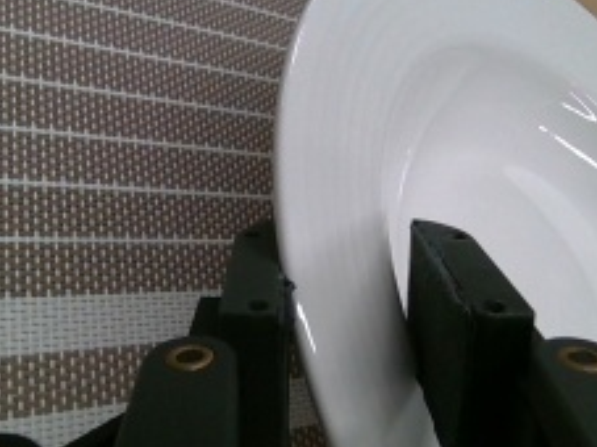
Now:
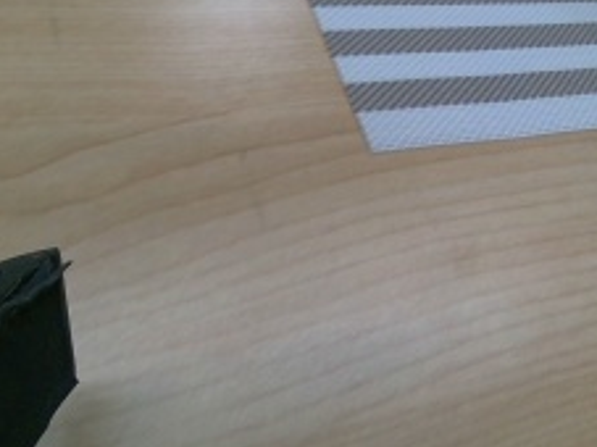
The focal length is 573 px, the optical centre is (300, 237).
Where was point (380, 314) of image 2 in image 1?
out of view
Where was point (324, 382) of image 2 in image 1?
out of view
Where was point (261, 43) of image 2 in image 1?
out of view
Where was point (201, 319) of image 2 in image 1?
out of view
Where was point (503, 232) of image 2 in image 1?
out of view
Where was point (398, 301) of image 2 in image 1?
out of view
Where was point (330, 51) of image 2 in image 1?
out of view
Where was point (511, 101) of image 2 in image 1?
out of view
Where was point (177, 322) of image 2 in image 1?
out of view
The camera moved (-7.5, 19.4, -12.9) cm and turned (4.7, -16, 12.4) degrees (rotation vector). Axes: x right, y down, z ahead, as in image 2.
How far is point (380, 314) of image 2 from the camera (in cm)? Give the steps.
Same point in image 1: out of view, so can't triangulate
Depth: about 13.6 cm
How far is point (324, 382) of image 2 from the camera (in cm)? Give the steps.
Same point in image 1: out of view, so can't triangulate
Depth: about 12.5 cm
